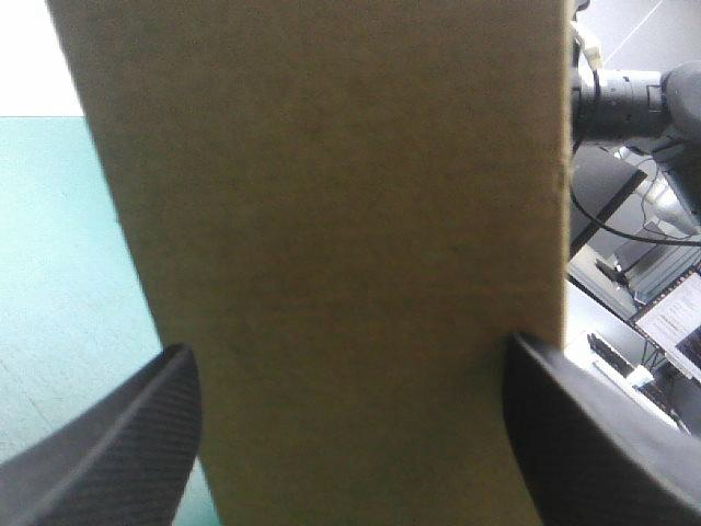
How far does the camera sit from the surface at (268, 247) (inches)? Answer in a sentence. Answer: In camera coordinates, the surface at (268, 247) has a depth of 4.7 in.
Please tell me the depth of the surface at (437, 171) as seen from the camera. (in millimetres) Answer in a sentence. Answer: The surface at (437, 171) has a depth from the camera of 111 mm.
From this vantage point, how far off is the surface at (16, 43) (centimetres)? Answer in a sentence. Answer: In this image, the depth of the surface at (16, 43) is roughly 78.5 cm.
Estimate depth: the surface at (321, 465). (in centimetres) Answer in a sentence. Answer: The camera sees the surface at (321, 465) at a depth of 13.6 cm.
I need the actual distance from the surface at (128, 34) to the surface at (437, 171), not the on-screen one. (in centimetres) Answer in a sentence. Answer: The real-world distance between the surface at (128, 34) and the surface at (437, 171) is approximately 6.6 cm.
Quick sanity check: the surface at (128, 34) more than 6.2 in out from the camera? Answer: No
